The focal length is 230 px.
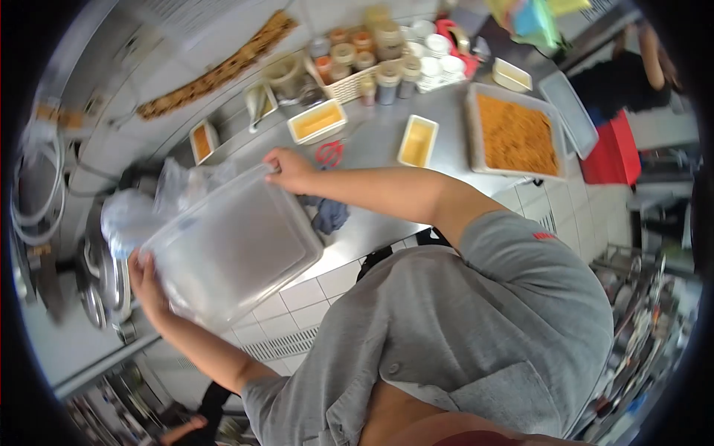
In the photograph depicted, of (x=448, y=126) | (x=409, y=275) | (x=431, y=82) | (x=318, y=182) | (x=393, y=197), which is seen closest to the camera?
(x=409, y=275)

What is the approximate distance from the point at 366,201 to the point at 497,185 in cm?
51.0

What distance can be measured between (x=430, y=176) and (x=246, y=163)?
638mm

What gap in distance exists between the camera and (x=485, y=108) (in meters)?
0.557

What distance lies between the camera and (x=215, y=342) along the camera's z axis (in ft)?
1.118

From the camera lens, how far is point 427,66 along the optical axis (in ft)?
1.660

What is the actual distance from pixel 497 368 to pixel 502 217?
6.11 inches

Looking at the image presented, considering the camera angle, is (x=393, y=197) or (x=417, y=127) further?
(x=417, y=127)

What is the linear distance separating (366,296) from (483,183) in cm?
53.0

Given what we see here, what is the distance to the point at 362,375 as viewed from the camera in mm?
170

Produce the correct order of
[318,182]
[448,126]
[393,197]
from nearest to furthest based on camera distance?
[393,197] < [318,182] < [448,126]

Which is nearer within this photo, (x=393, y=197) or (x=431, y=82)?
(x=393, y=197)

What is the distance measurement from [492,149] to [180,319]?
89.1cm

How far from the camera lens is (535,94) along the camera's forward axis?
58.4 cm

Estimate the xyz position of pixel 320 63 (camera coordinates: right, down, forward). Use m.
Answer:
(-0.102, -0.402, 0.465)

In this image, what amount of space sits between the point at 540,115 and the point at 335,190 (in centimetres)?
73.3

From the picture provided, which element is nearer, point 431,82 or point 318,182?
point 318,182

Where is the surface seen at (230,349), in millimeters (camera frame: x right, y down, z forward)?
(-267, 255, 356)

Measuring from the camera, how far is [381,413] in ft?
0.479

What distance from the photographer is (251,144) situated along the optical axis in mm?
673

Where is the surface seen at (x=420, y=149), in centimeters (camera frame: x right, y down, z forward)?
(16.6, -20.7, 60.7)

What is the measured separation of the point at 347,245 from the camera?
2.137 feet

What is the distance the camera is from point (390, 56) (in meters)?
0.479
